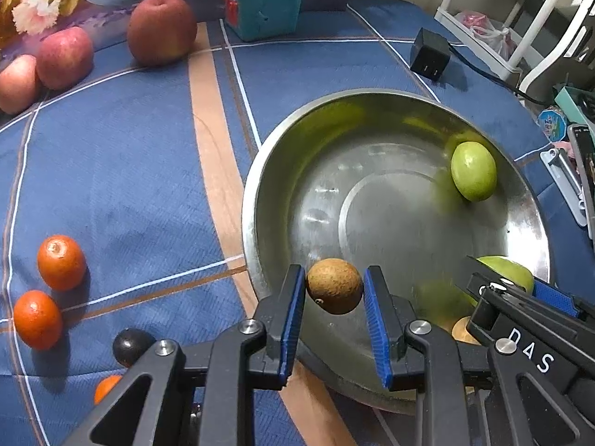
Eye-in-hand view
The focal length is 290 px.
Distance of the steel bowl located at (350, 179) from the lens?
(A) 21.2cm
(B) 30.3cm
A

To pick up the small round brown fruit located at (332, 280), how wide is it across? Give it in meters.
0.026m

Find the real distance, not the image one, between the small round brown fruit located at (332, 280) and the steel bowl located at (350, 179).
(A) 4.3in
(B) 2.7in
A

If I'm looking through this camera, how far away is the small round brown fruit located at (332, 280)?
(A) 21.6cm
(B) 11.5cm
B

